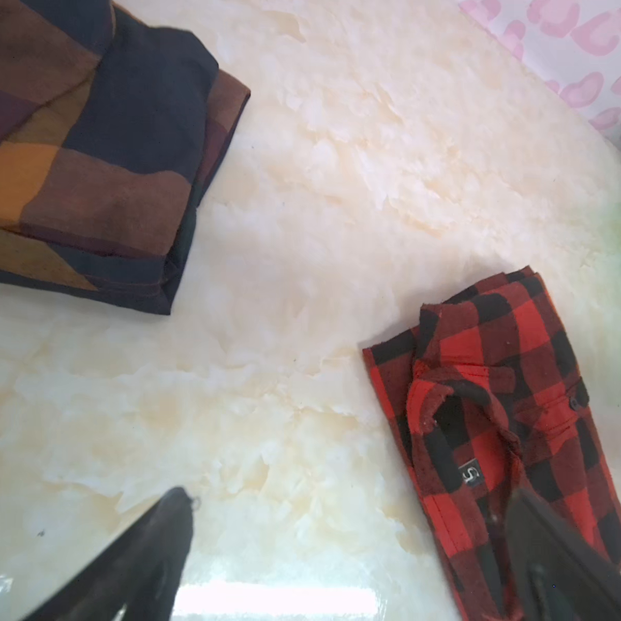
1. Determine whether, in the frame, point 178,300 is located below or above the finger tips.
Above
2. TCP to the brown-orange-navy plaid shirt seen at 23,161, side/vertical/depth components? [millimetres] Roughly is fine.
Left: 166 mm, up: 72 mm and forward: 134 mm
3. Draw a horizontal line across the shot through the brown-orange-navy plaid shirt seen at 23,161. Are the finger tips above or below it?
Below
